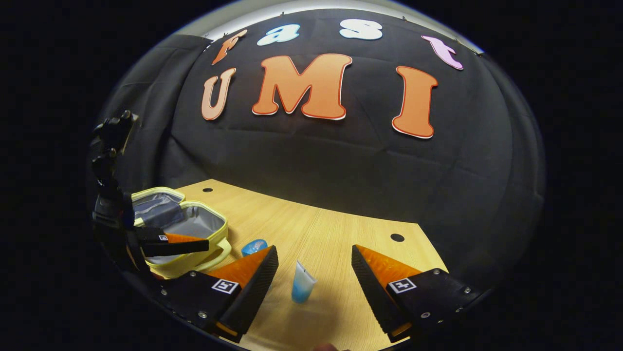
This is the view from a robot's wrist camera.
From this vantage point, how far off is point column 261, row 287? Roughly is fine. Tell me briefly. Answer: The distance between the lens and point column 261, row 287 is 87 millimeters.
From this vantage point, how far off is point column 324, row 174? Roughly is fine. Tell me briefly. Answer: The distance between the lens and point column 324, row 174 is 580 millimeters.
From this vantage point, how far off is point column 404, row 273? Roughly is fine. Tell me briefly. Answer: The distance between the lens and point column 404, row 273 is 81 millimeters.
From this vantage point, how far off is point column 269, row 241? Roughly is fine. Tell me briefly. Answer: The distance between the lens and point column 269, row 241 is 406 millimeters.
From this vantage point, how far off is point column 369, row 77? Roughly is fine. Tell me briefly. Answer: The distance between the lens and point column 369, row 77 is 409 millimeters.
From this vantage point, how far off is point column 202, row 200? Roughly is fine. Tell me briefly. Answer: The distance between the lens and point column 202, row 200 is 548 millimeters.
What is the depth value of point column 214, row 244? Roughly is fine. Tell me briefly. Answer: In camera coordinates, point column 214, row 244 has a depth of 282 millimeters.
What is the true 3D distance from point column 202, row 200 to point column 214, row 244? Roughly is fine. Tell me briefly. Answer: Point column 202, row 200 and point column 214, row 244 sit about 371 millimeters from each other.
